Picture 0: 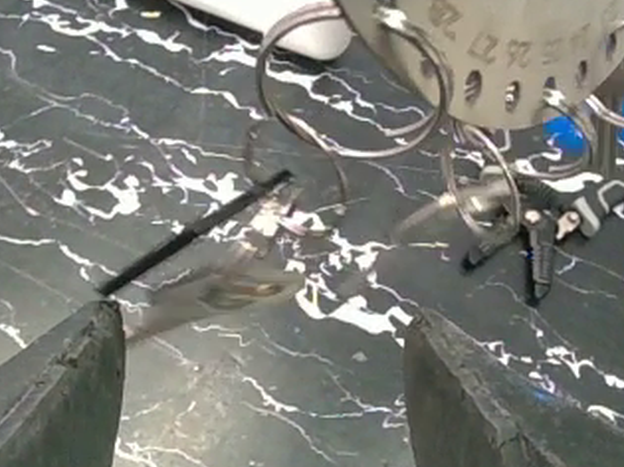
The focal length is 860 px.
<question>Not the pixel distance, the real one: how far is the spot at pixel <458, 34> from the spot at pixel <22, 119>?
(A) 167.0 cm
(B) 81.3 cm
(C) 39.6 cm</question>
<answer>C</answer>
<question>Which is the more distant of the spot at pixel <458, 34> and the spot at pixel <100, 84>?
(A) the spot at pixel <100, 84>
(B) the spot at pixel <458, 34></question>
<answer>A</answer>
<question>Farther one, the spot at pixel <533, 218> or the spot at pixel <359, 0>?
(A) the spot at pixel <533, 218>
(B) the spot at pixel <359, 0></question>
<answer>A</answer>
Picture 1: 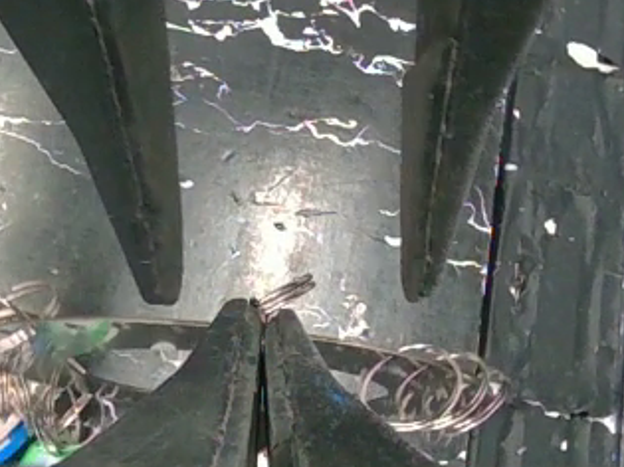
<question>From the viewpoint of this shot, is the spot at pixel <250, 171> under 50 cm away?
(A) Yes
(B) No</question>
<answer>A</answer>
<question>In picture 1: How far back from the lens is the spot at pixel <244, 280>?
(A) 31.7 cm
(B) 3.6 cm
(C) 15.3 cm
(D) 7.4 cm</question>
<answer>A</answer>
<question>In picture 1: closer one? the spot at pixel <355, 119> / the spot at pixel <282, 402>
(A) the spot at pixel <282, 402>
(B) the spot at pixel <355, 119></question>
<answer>A</answer>
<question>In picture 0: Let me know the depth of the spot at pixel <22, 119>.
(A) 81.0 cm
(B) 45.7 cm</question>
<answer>B</answer>
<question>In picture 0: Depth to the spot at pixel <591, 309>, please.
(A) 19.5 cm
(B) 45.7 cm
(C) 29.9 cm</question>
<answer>B</answer>
